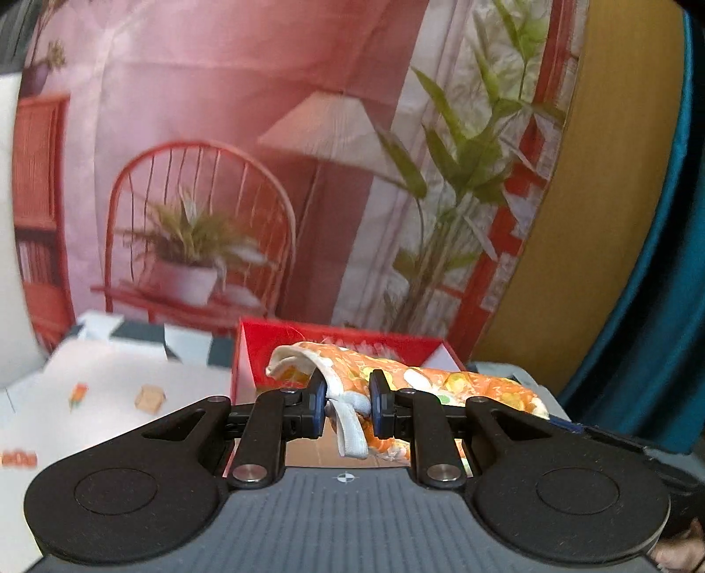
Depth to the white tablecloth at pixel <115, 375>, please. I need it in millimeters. roughly 378mm
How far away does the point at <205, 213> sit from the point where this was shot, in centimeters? roughly 54.7cm
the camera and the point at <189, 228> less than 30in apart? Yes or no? yes
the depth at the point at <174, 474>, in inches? roughly 2.1in
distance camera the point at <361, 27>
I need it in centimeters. roughly 41.8cm
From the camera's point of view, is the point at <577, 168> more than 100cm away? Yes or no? no
